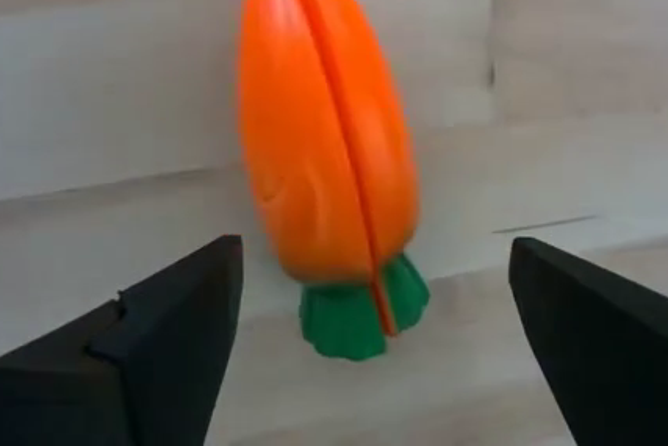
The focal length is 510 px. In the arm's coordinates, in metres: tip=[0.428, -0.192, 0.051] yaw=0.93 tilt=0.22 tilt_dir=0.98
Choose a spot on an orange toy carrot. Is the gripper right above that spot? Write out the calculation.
Orange toy carrot: at (327, 132)
Spot straight below the gripper: (379, 258)
Gap right in the image ~ -0.011 m
Gap up in the image ~ 0.028 m
Image right, in the arm's axes = (cos(yaw), sin(yaw)) = (cos(0.93), sin(0.93)) = (0.598, 0.802)
Image up, in the arm's axes = (-sin(yaw), cos(yaw)) = (-0.802, 0.598)
Move = gap right * image right + gap up * image up = -0.011 * (0.598, 0.802) + 0.028 * (-0.802, 0.598) = (-0.029, 0.008) m
New position = tip + move = (0.428, -0.192) + (-0.029, 0.008) = (0.399, -0.184) m
Length of the move = sqrt((-0.029)**2 + 0.008**2) = 0.030 m
Lined up (within 0.02 m)? 0.030 >= 0.02, so no
